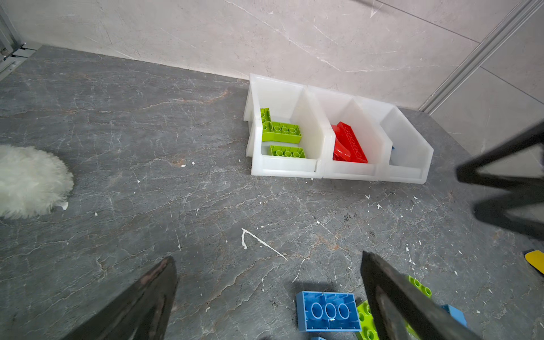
(1) If the rule is 'grab the lime green brick seen at (286, 151) unless it is farther from the camera than the blue lego seen at (325, 310)', should the lime green brick seen at (286, 151) be grabbed?
Solution: no
(2) A list sorted from nearest to farthest from the camera puts the lime green brick seen at (286, 151) before the blue lego seen at (325, 310). Is that order wrong or correct?
Solution: wrong
